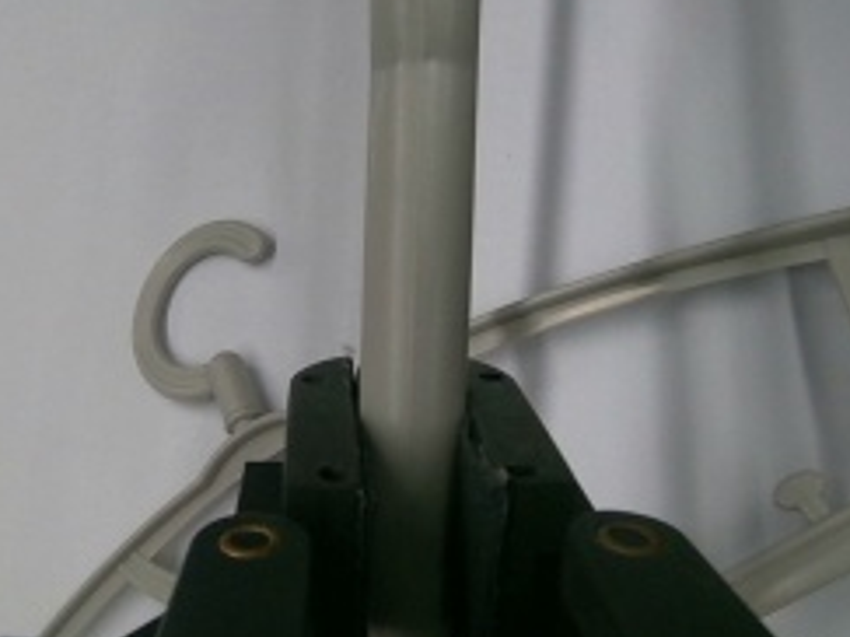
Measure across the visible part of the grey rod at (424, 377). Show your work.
Physical size: about 1.2 cm
Opposite edges: (361, 376), (462, 379)
Size in the image = sqrt((462 - 361)^2 + (379 - 376)^2) = 101 px
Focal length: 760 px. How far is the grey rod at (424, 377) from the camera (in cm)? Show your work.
Depth = focal length * physical size / size in the image = 760 * 1.2 / 101 = 9.0 cm
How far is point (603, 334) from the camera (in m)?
0.194
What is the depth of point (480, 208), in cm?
22.0
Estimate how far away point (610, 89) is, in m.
0.207
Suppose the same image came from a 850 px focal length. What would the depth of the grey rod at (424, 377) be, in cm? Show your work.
Depth = focal length * physical size / size in the image = 850 * 1.2 / 101 = 10.1 cm
